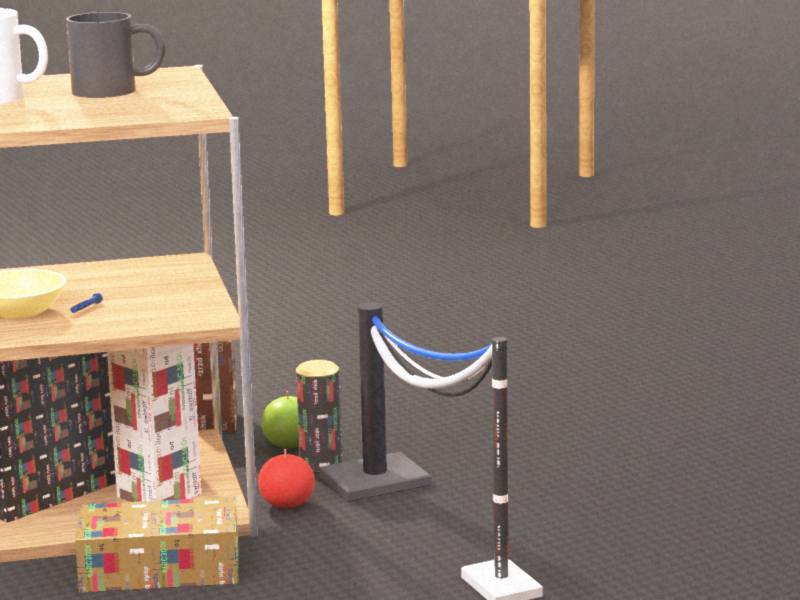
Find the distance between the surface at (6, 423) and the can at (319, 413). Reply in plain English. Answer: My estimate is 0.39 m.
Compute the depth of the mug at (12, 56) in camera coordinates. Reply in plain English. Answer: Depth: 2.34 m.
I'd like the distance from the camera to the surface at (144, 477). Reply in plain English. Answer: 2.41 m or so.
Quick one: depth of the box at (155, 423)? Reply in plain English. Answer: 2.38 m.
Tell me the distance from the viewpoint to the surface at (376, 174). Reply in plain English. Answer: Close to 4.03 m.
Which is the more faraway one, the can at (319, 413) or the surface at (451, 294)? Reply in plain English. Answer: The surface at (451, 294), I'd say.
